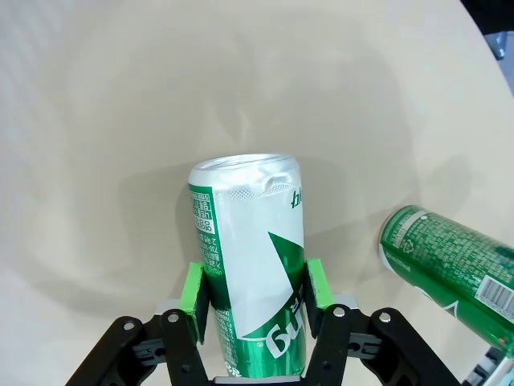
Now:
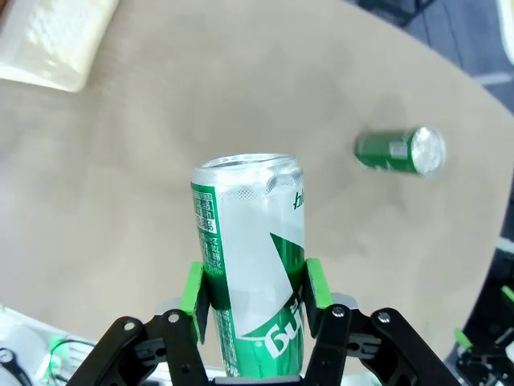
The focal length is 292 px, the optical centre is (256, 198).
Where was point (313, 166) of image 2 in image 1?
hidden
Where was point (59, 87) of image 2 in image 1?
out of view
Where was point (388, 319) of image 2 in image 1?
on the gripper
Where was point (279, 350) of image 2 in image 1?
moved
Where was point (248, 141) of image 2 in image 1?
[173, 139]
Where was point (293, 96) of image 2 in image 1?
[311, 78]
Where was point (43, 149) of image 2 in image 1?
out of view
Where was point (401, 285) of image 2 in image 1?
out of view
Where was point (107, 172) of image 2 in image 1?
out of view
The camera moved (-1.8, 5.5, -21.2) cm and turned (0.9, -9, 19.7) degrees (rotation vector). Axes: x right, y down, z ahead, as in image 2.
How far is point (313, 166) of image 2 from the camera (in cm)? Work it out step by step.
Match in image 1: hidden, so can't triangulate
Depth by eye ≈ 38.4 cm
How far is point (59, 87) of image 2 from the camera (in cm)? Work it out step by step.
Match in image 1: out of view, so can't triangulate
Depth by eye ≈ 30.0 cm
